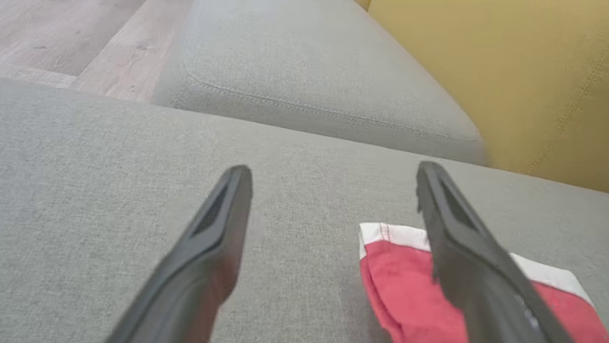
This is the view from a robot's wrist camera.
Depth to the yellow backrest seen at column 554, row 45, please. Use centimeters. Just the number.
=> 67
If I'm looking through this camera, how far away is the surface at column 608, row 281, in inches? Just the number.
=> 14
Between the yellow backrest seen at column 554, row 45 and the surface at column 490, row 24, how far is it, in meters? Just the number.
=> 0.20
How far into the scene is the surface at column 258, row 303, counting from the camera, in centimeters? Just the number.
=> 25
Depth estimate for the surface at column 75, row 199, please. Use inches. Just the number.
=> 11
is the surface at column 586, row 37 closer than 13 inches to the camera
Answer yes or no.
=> No.
